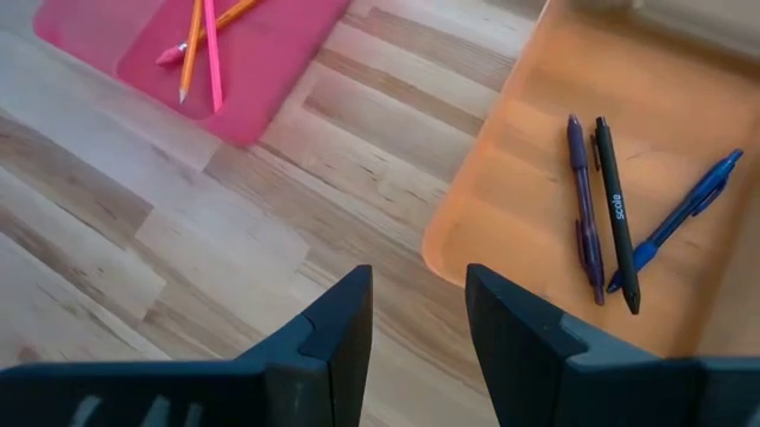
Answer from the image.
Q: how much left or right till im lined up with the blue pen at x=703, y=195
A: Right: 0.214 metres
Q: How far do the arm's fingertips sit from the purple pen at x=589, y=249?
A: 0.209 metres
Q: so is the black pen at x=602, y=136 left of the tool tip or what
Yes or no?
A: No
Q: Going 0.11 metres along the direction the fingers point: short of the black pen at x=602, y=136 still? Yes or no?
A: Yes
Q: Homework: in the wrist camera image, how far above or below the gripper axis is the black pen at x=602, y=136?
A: Up: 0.010 metres
